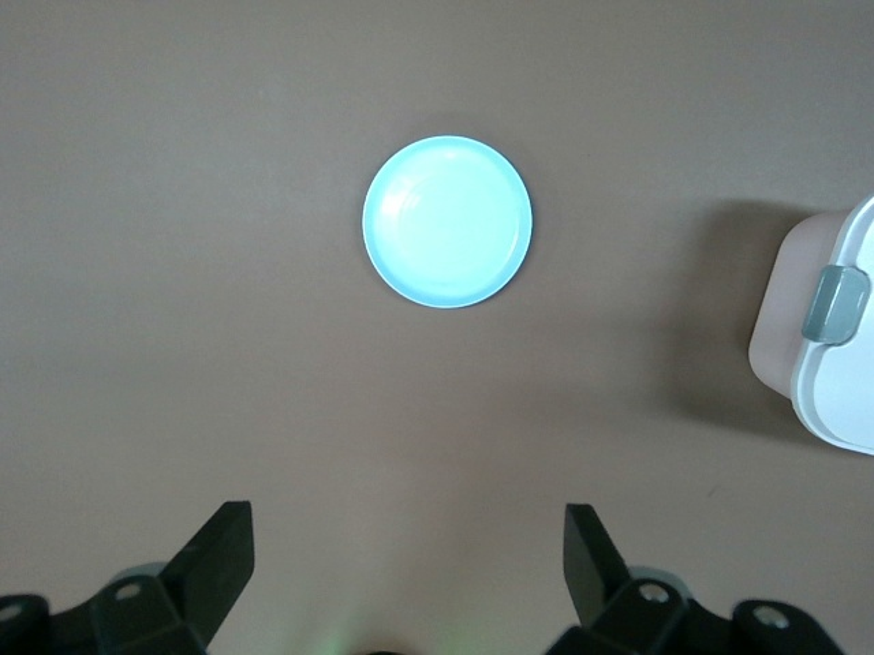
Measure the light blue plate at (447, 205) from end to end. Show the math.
Actual size ≈ 18.4 cm
Edges: (447, 137), (447, 307)
Size in the image = 307 − 137 = 170 px
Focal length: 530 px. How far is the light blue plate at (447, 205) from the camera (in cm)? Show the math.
Distance from the camera = focal length × actual size ÷ size in the image = 530 × 18.4 ÷ 170 = 57.4 cm
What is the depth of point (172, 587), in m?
0.11
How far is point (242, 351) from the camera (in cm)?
63.2
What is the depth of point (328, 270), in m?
0.61
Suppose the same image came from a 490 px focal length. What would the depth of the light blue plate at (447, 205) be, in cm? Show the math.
Distance from the camera = focal length × actual size ÷ size in the image = 490 × 18.4 ÷ 170 = 53.0 cm
